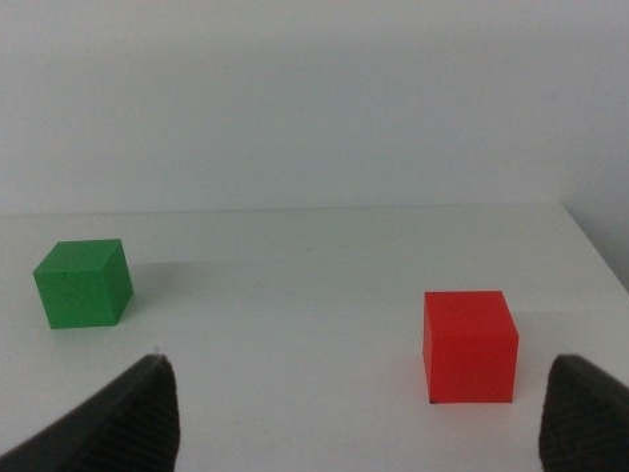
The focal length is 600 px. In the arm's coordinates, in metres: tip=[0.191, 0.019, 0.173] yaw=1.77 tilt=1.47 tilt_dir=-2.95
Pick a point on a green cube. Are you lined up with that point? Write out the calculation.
Green cube: at (81, 283)
Where the gripper would land if lowered vertically: below the image
Gap right in the image: about -0.190 m
Gap up in the image: about 0.296 m
Image right, in the arm's axes = (cos(yaw), sin(yaw)) = (cos(1.77), sin(1.77)) = (-0.198, 0.980)
Image up, in the arm's axes = (-sin(yaw), cos(yaw)) = (-0.980, -0.198)
Move = gap right * image right + gap up * image up = -0.190 * (-0.198, 0.980) + 0.296 * (-0.980, -0.198) = (-0.252, -0.245) m
Target = tip + move = (0.191, 0.019) + (-0.252, -0.245) = (-0.061, -0.226) m
Length of the move = sqrt((-0.252)^2 + (-0.245)^2) = 0.351 m
Lined up (within 0.02 m)? 0.351 >= 0.02, so no
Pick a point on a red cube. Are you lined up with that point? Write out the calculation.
Red cube: at (469, 346)
Where the gripper would land if lowered vertically: below the image
Gap right in the image: about 0.074 m
Gap up in the image: about 0.194 m
Image right, in the arm's axes = (cos(yaw), sin(yaw)) = (cos(1.77), sin(1.77)) = (-0.198, 0.980)
Image up, in the arm's axes = (-sin(yaw), cos(yaw)) = (-0.980, -0.198)
Move = gap right * image right + gap up * image up = 0.074 * (-0.198, 0.980) + 0.194 * (-0.980, -0.198) = (-0.205, 0.034) m
Target = tip + move = (0.191, 0.019) + (-0.205, 0.034) = (-0.014, 0.053) m
Length of the move = sqrt((-0.205)^2 + 0.034^2) = 0.208 m
Lined up (within 0.02 m)? 0.208 >= 0.02, so no
